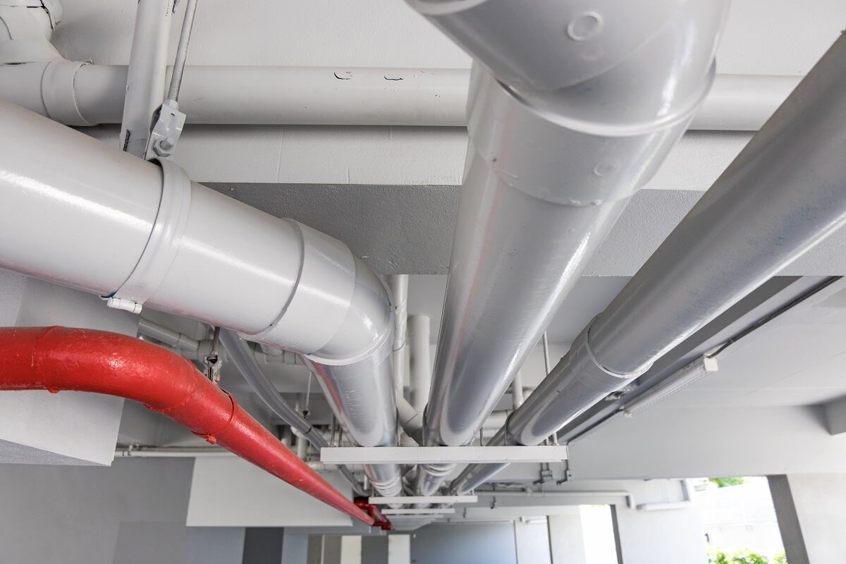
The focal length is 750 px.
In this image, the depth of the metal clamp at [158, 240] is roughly 842 millimetres.
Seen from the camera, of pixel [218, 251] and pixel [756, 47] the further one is pixel [756, 47].
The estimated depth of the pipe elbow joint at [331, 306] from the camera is 968 millimetres.
